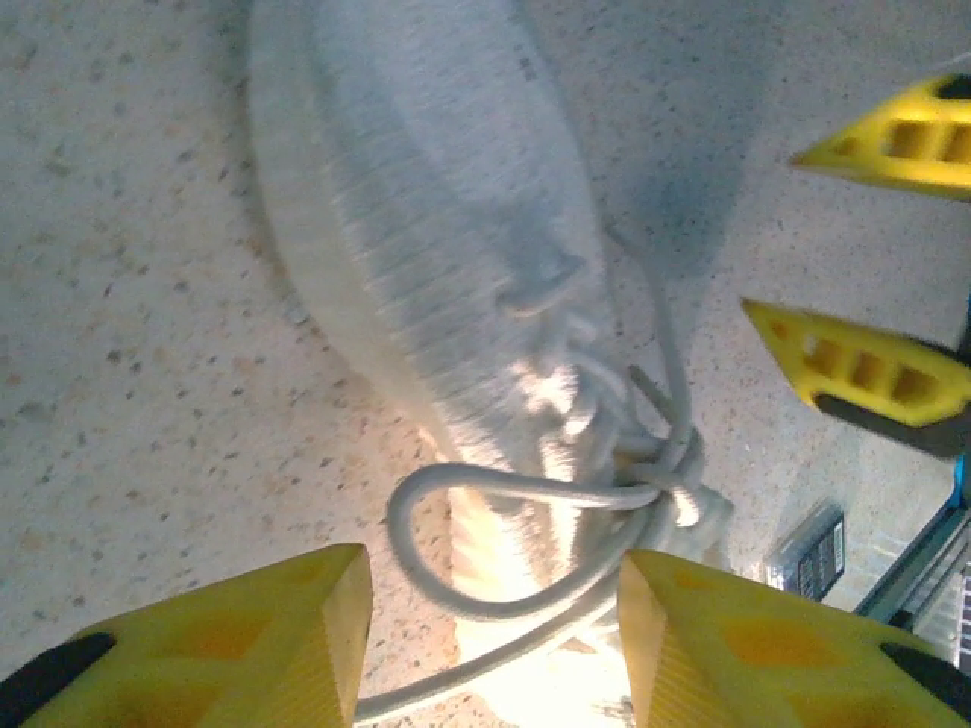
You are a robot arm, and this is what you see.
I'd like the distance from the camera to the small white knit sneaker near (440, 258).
Roughly 122 mm

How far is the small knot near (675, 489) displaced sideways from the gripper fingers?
Right 42 mm

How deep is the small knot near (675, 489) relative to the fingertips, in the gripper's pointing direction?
Roughly 41 mm

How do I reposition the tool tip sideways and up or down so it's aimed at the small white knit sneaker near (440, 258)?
Left 11 mm, then up 36 mm

